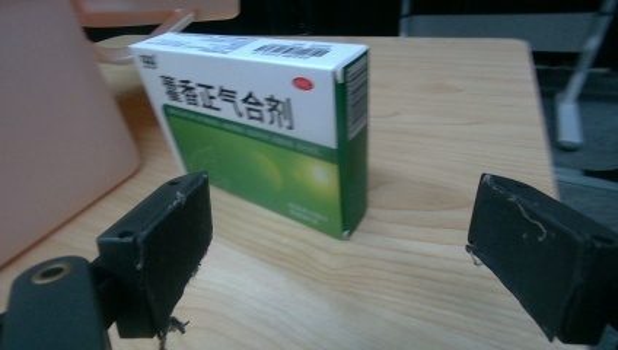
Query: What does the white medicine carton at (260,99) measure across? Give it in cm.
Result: 9.3
